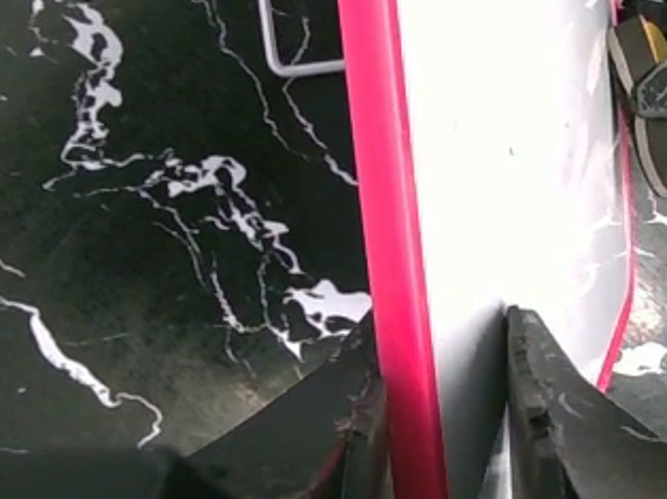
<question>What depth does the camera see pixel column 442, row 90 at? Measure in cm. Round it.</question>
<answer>11 centimetres.</answer>
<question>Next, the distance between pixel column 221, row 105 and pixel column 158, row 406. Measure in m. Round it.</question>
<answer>0.13 metres.</answer>
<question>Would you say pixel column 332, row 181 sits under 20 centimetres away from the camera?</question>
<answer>No.</answer>
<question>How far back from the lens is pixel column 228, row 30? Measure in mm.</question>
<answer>351 millimetres.</answer>
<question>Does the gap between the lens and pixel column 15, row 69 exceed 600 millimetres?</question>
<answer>No.</answer>
